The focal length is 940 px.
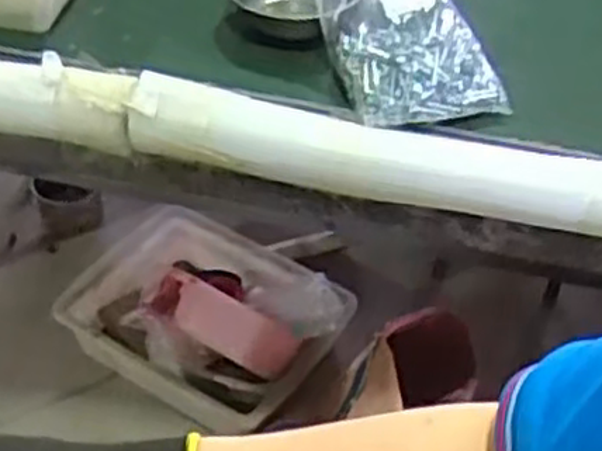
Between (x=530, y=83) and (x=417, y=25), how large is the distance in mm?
147

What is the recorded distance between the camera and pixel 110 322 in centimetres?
187.9

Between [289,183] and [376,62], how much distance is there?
0.156m

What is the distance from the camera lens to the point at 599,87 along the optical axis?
1080mm

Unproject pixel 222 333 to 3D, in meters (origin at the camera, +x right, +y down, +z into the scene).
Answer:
(-0.143, 0.200, 1.720)

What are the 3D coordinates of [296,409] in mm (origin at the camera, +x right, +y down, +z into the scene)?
(-9, 346, 1747)

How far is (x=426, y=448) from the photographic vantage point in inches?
16.52

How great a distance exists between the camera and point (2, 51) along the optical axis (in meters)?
1.032

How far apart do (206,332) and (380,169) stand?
873 mm

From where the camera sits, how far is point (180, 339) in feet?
5.656

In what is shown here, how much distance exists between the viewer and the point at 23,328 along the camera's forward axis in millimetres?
1888

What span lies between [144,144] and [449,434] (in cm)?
62.6

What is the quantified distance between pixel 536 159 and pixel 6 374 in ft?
4.113

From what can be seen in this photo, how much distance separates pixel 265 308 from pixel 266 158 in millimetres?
868

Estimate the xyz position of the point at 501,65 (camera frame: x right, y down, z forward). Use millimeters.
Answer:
(222, -177, 1051)

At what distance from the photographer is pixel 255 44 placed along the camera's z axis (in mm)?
1078

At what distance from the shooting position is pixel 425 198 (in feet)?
3.044

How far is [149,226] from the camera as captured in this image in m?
2.116
